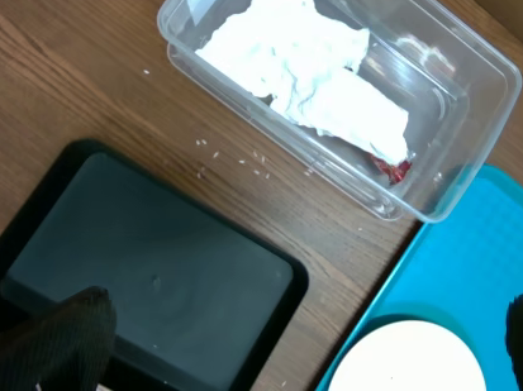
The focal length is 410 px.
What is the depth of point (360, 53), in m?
0.468
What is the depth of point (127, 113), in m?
0.431
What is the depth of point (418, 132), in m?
0.492
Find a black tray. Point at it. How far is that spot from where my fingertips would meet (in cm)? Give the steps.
Where the fingertips would meet: pixel (310, 310), depth ≈ 9.5 cm
Black tray: pixel (107, 230), depth ≈ 41.5 cm
Forward = object depth - fingertip depth = 41.5 - 9.5 = 32.0 cm
Right of the fingertips ≈ -20.9 cm
Down from the fingertips ≈ 3.3 cm
Straight-line distance = sqrt(forward^2 + right^2 + down^2) = sqrt(32.0^2 + (-20.9)^2 + 3.3^2) = 38.4 cm
